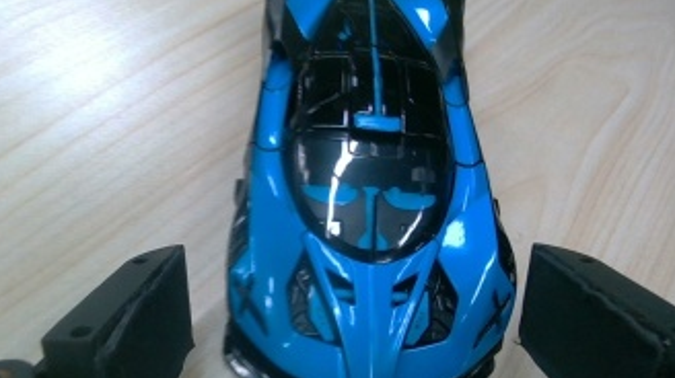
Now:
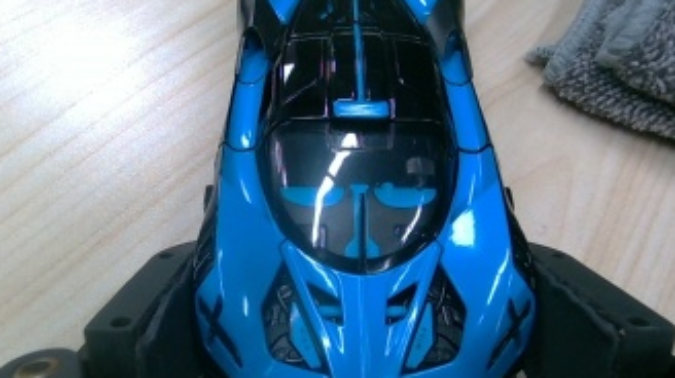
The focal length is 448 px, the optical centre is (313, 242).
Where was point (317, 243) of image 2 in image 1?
[332, 235]
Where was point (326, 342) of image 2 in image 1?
[339, 319]
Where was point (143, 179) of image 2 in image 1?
[165, 168]
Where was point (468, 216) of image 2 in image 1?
[460, 220]
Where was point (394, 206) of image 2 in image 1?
[400, 208]
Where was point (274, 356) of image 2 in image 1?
[295, 329]
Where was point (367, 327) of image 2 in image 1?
[375, 309]
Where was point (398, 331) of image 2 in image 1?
[400, 313]
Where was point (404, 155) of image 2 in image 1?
[410, 164]
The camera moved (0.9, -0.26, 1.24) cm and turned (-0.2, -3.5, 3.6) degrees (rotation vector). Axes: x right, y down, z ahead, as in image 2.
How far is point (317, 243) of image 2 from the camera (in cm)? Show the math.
In image 1: (332, 235)
Lens distortion: small
Without the rotation = (332, 235) rotated by (0.2, 3.5, -3.6) degrees = (359, 231)
Shift in x = 359 - 317 = 42 px
Pixels from centre = 359 - 313 = 46 px
Depth = (focal length * move right - pixels from centre * move ahead) / shift = (448 * 0.9 - 46 * 1.24) / 42 = (403.2 - 57.04) / 42 = 346.16 / 42 = 8.2 cm
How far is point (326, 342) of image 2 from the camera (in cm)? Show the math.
In image 1: (339, 319)
Lens distortion: small
Without the rotation = (339, 319) rotated by (0.2, 3.5, -3.6) degrees = (371, 315)
Shift in x = 371 - 326 = 45 px
Pixels from centre = 371 - 313 = 58 px
Depth = (focal length * move right - pixels from centre * move ahead) / shift = (448 * 0.9 - 58 * 1.24) / 45 = (403.2 - 71.92) / 45 = 331.28 / 45 = 7.4 cm
